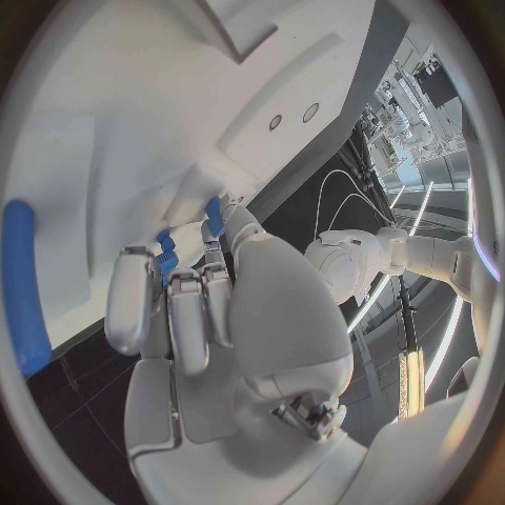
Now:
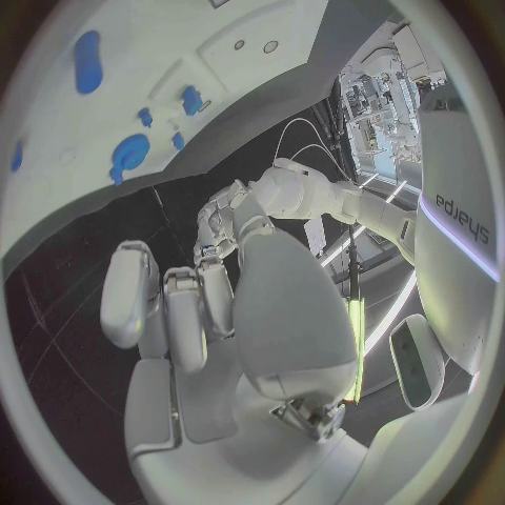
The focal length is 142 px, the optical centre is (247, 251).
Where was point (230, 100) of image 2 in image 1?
[263, 184]
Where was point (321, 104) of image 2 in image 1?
[345, 147]
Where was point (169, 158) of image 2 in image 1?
[202, 253]
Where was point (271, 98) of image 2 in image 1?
[303, 163]
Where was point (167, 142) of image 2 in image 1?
[198, 244]
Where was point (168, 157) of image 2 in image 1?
[201, 253]
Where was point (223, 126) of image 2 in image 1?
[256, 207]
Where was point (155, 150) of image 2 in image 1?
[185, 255]
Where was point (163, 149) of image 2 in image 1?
[194, 251]
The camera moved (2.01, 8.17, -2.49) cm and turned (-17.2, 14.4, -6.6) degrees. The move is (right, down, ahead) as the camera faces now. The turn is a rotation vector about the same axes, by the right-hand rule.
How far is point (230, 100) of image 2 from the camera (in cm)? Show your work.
Same point in image 1: (263, 184)
Lens distortion: too large to triangulate
Depth by eye ~ 21.2 cm
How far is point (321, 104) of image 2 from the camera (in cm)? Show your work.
Same point in image 1: (345, 147)
Lens distortion: too large to triangulate
Depth by eye ~ 52.9 cm
